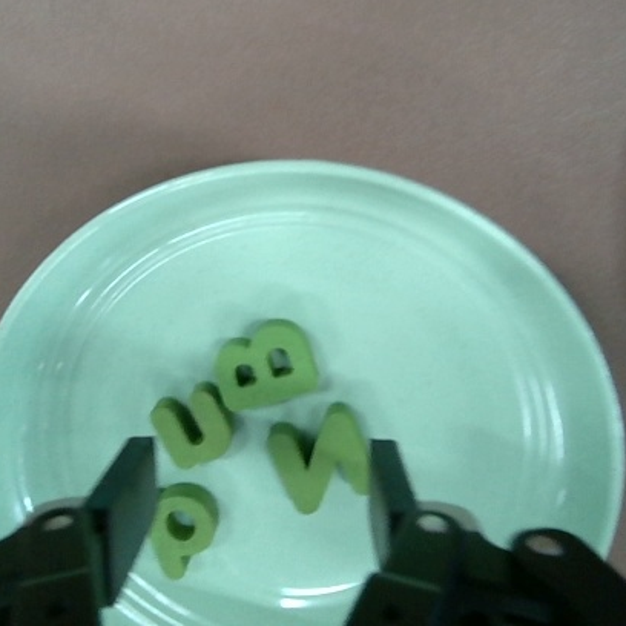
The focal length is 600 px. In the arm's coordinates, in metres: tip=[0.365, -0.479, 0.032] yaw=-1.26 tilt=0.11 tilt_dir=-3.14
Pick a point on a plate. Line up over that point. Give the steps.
Plate: pixel (416, 275)
Spot straight below the gripper: (269, 438)
Error right in the picture ~ 0.047 m
Error up in the picture ~ 0.053 m
Picture right, in the arm's axes = (cos(yaw), sin(yaw)) = (cos(-1.26), sin(-1.26)) = (0.306, -0.952)
Picture up, in the arm's axes = (-sin(yaw), cos(yaw)) = (0.952, 0.306)
Move = error right * picture right + error up * picture up = 0.047 * (0.306, -0.952) + 0.053 * (0.952, 0.306) = (0.065, -0.029) m
Target = tip + move = (0.365, -0.479) + (0.065, -0.029) = (0.430, -0.508) m
Length of the move = sqrt(0.065**2 + (-0.029)**2) = 0.071 m
Lined up already (within 0.02 m)? 0.071 >= 0.02, so no
